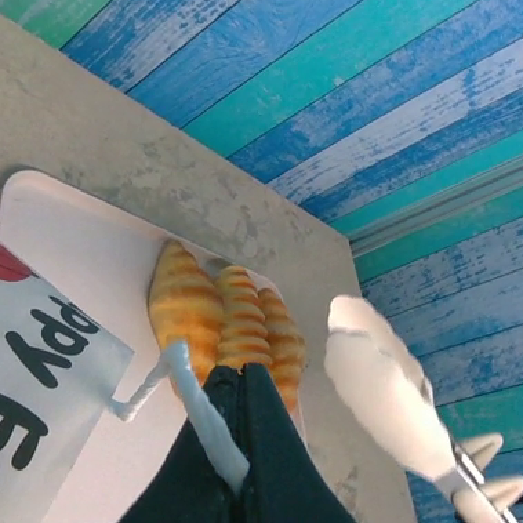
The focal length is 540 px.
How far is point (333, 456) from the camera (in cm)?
64.0
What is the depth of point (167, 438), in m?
0.453
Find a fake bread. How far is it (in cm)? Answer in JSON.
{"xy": [242, 333], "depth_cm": 53.7}
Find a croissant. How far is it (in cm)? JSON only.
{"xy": [284, 340], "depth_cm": 58.2}
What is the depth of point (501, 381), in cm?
78.8
